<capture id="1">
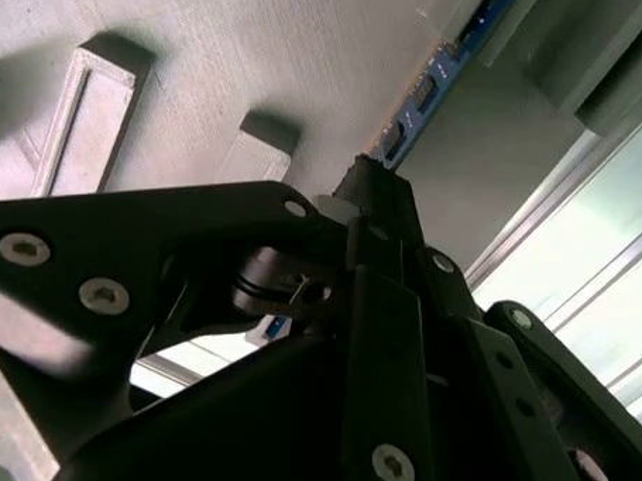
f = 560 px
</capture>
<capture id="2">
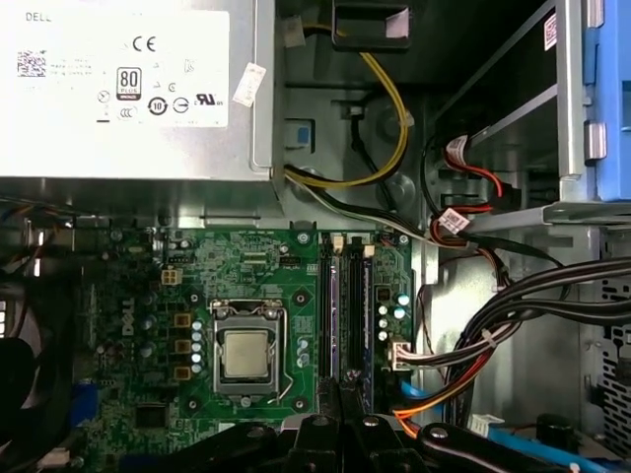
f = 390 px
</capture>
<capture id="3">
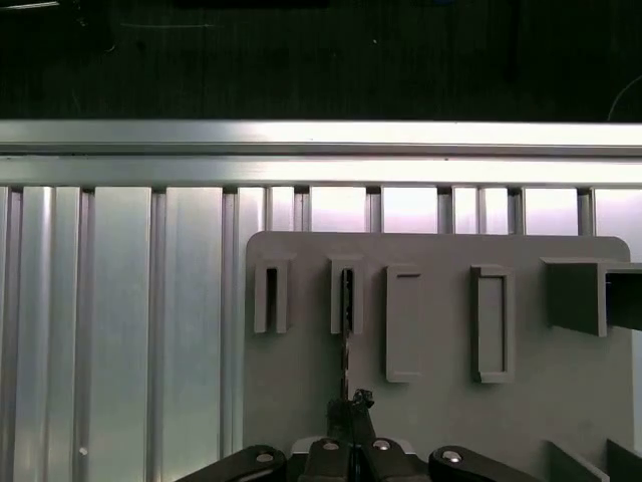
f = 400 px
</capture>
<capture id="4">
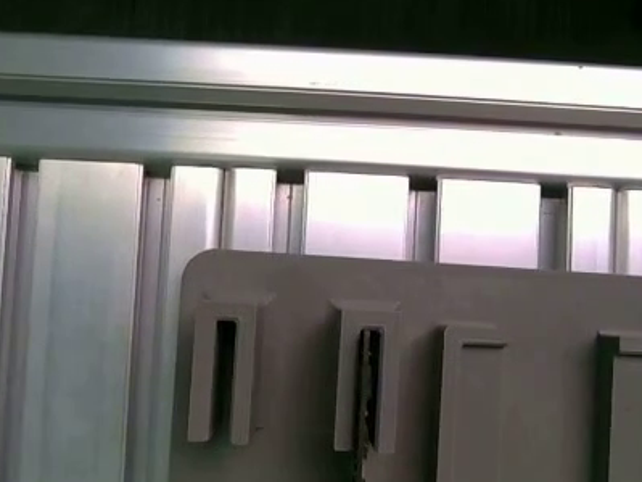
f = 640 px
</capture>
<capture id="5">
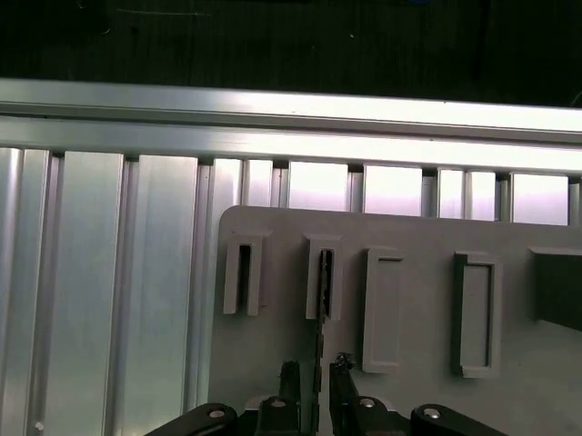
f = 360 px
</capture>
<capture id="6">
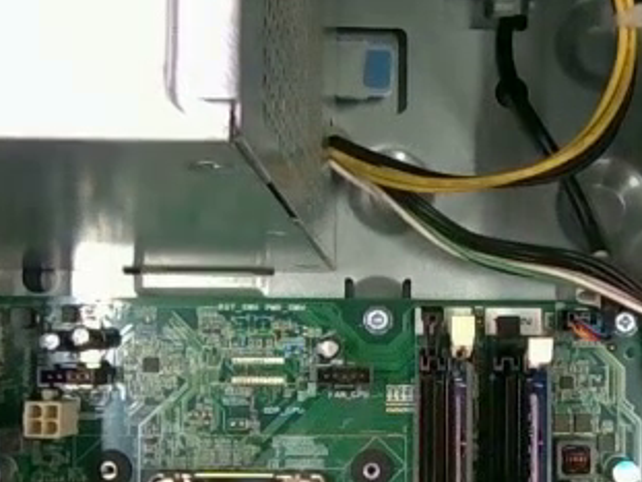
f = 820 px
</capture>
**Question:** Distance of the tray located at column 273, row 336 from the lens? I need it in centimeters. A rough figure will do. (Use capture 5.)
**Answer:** 18 cm

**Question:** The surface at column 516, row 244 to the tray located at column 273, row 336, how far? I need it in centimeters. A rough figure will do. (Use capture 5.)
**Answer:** 13 cm

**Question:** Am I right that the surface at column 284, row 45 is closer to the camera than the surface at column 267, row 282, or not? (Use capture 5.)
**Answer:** No

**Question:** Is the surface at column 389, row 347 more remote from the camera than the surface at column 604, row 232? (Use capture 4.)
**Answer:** No

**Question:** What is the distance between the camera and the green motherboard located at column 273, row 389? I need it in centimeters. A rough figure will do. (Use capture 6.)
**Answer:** 24 cm

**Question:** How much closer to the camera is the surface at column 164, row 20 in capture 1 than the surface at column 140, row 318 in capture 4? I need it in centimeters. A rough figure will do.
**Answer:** 3 cm

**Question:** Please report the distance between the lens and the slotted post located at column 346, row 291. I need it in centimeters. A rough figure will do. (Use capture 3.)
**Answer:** 19 cm

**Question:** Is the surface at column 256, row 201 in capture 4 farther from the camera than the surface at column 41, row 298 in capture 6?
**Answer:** No

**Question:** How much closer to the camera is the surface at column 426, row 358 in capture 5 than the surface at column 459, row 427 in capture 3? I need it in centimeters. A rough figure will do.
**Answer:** 3 cm

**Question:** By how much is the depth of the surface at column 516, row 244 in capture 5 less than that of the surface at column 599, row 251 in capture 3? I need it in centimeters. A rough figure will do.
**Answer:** 3 cm

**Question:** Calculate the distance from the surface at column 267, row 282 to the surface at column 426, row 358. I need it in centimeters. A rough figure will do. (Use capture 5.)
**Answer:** 9 cm

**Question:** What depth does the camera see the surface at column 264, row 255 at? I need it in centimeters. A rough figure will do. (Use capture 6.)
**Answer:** 22 cm

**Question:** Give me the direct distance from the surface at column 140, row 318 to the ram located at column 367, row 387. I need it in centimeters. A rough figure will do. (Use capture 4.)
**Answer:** 7 cm

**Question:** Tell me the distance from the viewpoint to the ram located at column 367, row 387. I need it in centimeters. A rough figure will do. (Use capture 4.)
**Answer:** 16 cm

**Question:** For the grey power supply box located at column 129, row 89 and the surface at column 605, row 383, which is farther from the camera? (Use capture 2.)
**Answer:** The surface at column 605, row 383

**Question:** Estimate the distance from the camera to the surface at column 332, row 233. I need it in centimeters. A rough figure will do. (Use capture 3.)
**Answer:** 21 cm

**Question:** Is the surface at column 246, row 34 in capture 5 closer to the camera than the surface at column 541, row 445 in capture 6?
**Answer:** No

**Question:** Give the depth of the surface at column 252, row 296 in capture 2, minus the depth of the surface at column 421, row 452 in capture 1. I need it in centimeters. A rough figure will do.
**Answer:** 21 cm

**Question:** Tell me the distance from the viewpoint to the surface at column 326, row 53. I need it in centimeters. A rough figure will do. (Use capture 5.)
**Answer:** 102 cm

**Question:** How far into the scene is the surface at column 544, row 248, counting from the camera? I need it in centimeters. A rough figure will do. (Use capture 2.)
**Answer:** 25 cm

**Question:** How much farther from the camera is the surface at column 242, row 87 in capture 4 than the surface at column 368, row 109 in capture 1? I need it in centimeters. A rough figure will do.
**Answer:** 3 cm

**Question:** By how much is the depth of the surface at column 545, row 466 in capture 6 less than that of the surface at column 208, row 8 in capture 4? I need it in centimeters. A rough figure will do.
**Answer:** 82 cm

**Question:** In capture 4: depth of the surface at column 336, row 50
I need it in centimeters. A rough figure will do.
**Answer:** 19 cm

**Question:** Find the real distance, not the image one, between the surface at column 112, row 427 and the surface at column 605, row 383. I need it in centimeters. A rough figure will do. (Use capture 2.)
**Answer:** 37 cm

